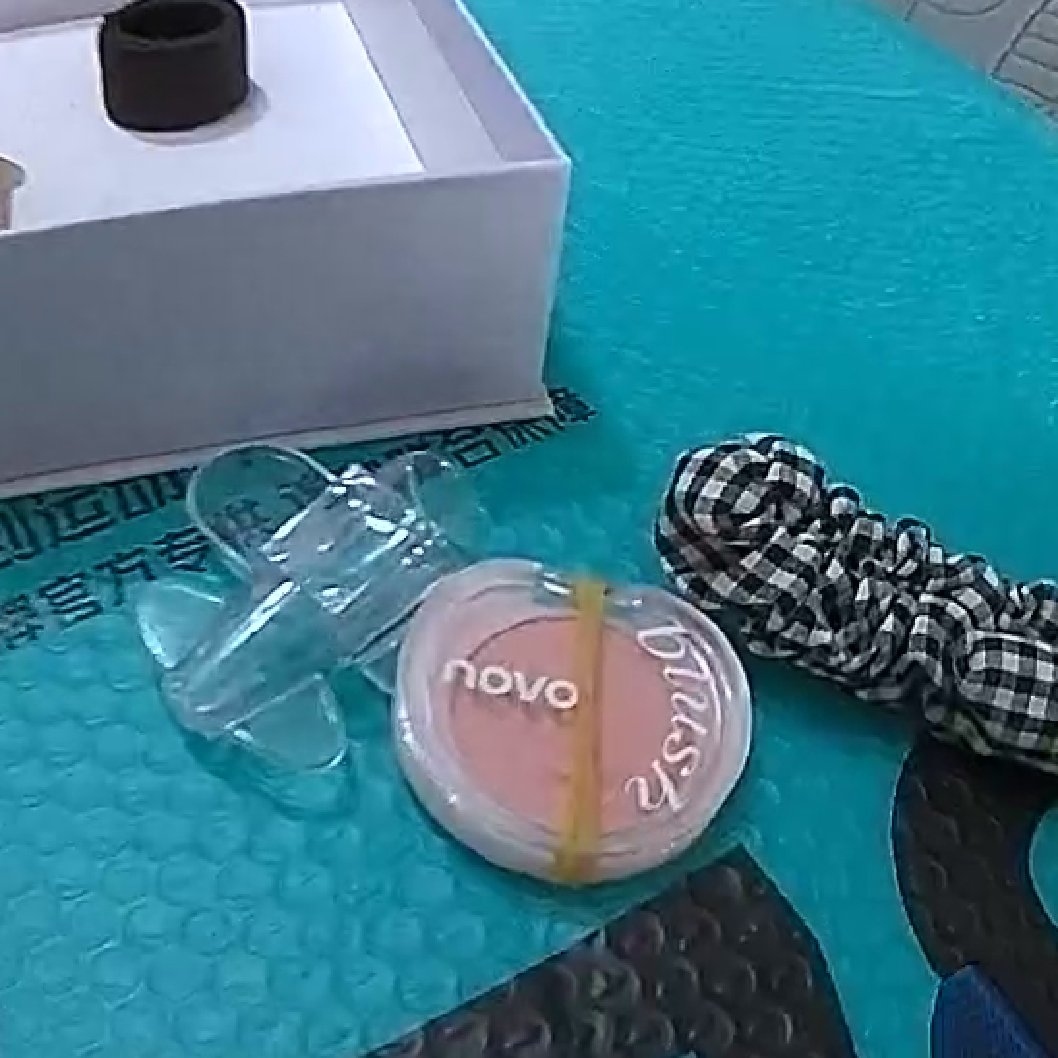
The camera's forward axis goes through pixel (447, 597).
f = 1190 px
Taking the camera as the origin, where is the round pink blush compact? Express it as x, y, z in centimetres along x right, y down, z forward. (1.8, 1.6, 17.4)
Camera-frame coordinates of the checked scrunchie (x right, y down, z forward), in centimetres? (9.1, 0.9, 17.7)
